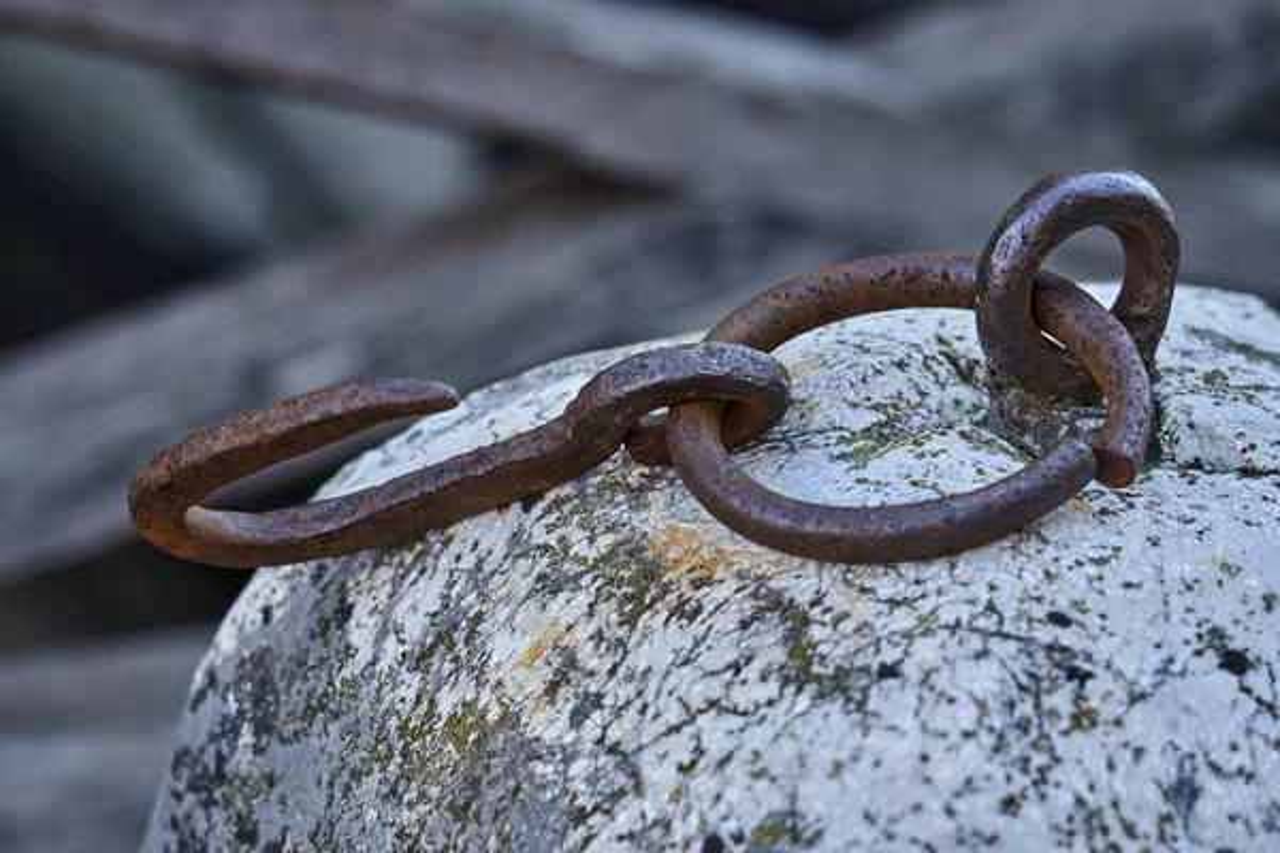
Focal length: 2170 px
Distance of the metal ring at 929,514 from the lens? [centimeters] No need to be exact. Digits only. Answer: 49
Distance of the rusty chain from the lens? [centimeters] No need to be exact. Digits only. Answer: 54
how long is the metal ring at 929,514 actually, not in the image
[centimeters] No need to be exact. Digits only. Answer: 11
